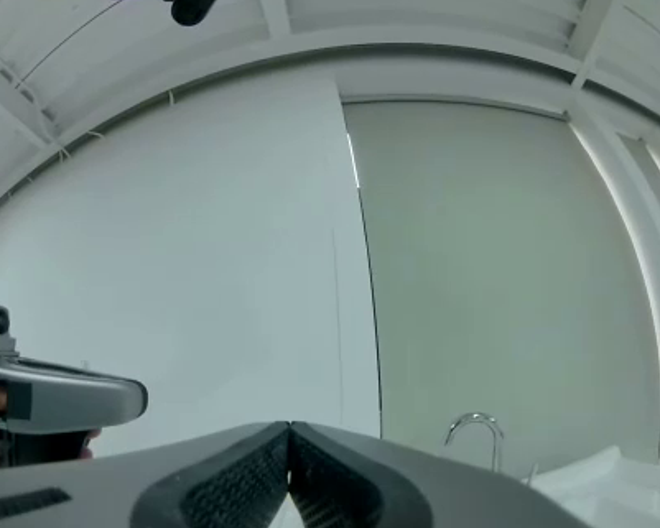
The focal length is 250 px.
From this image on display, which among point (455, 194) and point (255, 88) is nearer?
point (455, 194)

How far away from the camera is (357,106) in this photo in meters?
1.288

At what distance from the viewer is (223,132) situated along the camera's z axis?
103.3 cm

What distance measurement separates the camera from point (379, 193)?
103.4cm

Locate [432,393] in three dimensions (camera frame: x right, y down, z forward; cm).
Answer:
(34.1, 40.6, 71.6)

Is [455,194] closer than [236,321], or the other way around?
[236,321]

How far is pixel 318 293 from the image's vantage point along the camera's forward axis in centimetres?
68.2

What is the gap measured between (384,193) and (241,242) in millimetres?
613

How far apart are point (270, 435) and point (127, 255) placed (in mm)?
1057

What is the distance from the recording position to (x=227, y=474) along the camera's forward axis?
0.054m

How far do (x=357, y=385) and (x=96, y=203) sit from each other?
4.876ft

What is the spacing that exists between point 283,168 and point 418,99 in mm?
950

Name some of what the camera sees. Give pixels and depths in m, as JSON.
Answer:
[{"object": "tap", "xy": [476, 416], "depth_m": 0.471}]

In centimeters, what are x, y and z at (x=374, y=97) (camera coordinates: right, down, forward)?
(25.6, -90.5, 126.8)

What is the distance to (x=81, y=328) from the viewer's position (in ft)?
2.237

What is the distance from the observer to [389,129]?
119.6 cm

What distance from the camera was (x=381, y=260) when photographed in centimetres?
91.1

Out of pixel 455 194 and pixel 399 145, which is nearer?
pixel 455 194
